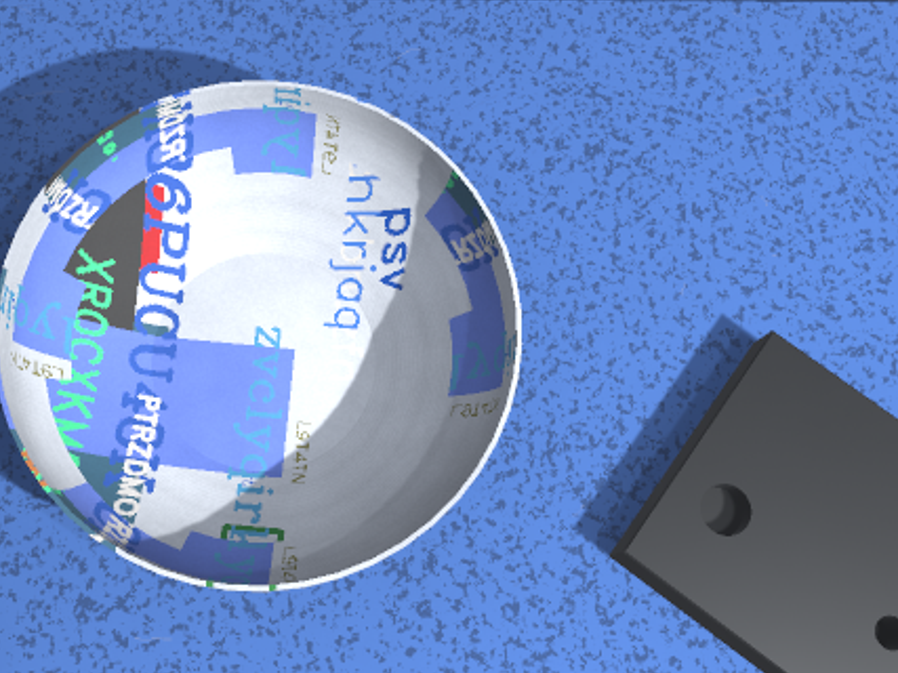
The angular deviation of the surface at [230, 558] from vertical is 39 deg.
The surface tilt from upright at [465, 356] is 44 deg.
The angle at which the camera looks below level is 74 deg.
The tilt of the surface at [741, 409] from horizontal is 0 deg.
